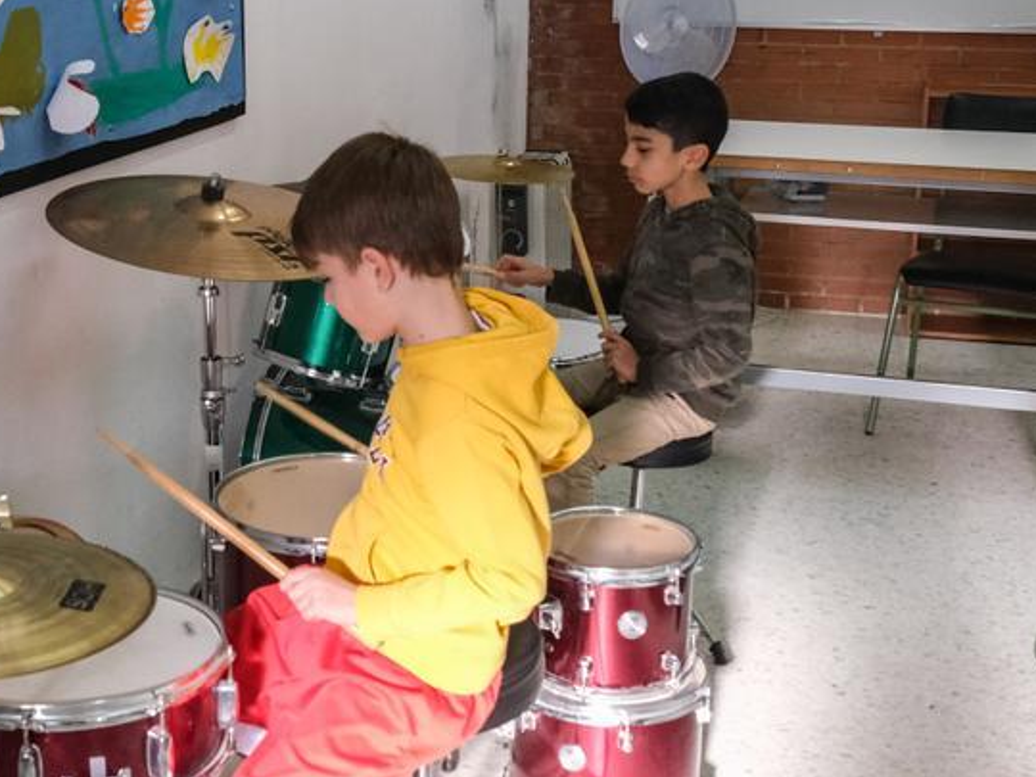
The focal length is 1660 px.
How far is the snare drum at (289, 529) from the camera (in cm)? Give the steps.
Edges: (235, 468), (235, 607)
Actual span ~ 20.5 cm
Span in the image = 607 - 468 = 139 px
Depth = focal length * actual span / span in the image = 1660 * 20.5 / 139 = 244.8 cm
